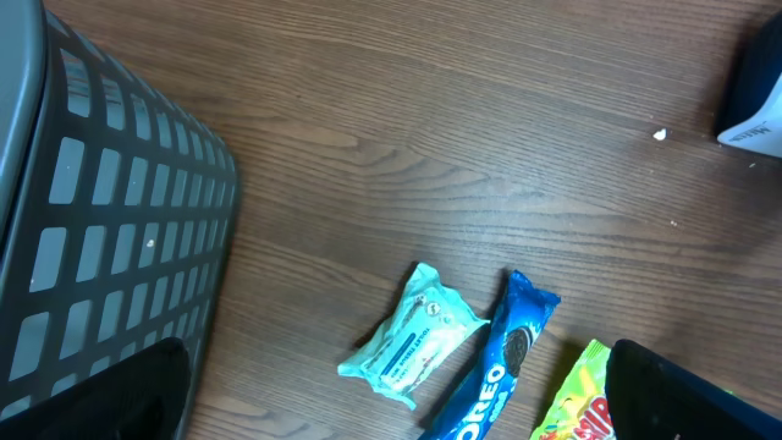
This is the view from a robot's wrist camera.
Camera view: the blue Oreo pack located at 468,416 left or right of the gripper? Right.
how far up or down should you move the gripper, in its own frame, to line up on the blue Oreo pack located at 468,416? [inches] 9.0 inches down.
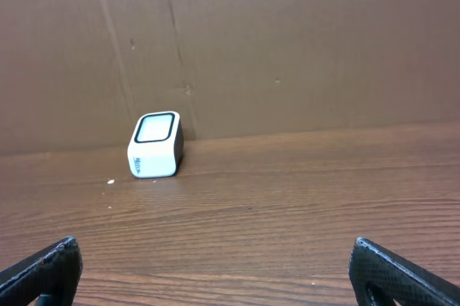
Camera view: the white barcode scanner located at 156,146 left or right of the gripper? Left.
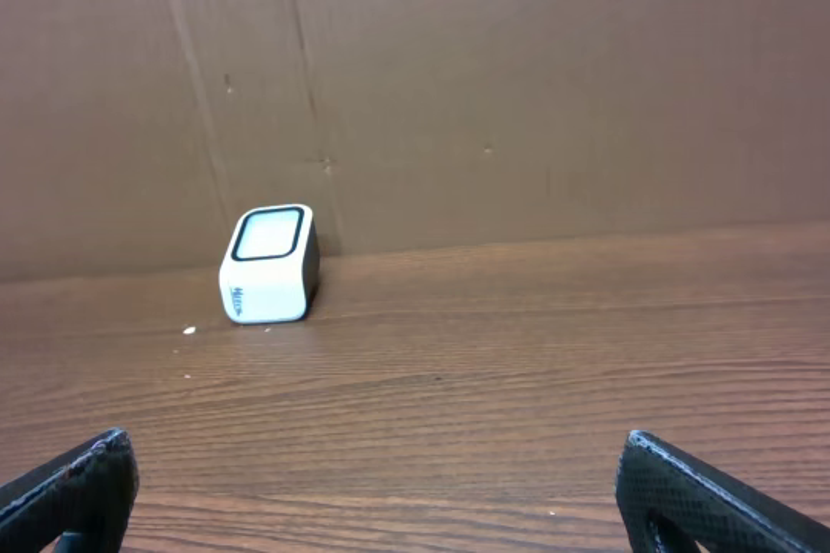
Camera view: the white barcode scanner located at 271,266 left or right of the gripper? Left.
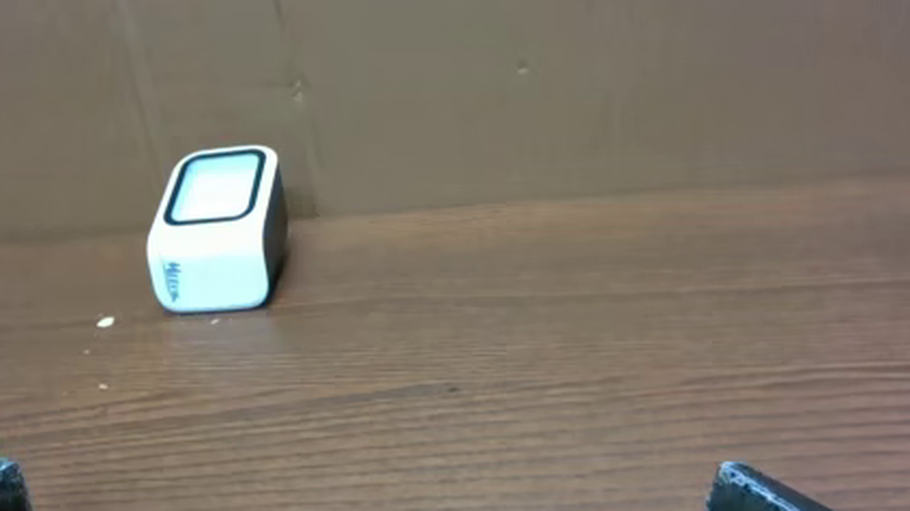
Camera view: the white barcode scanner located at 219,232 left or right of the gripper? Left.
